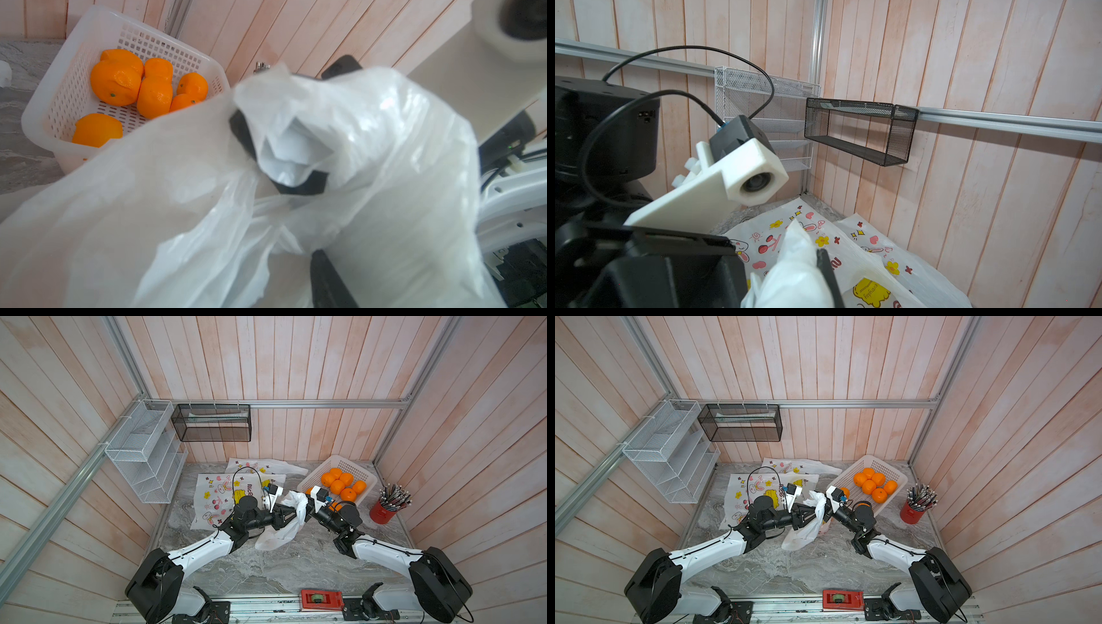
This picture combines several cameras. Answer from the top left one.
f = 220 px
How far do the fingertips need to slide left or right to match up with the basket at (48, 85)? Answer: Around 25.3 centimetres to the left.
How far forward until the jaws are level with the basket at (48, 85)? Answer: Roughly 17.9 centimetres.
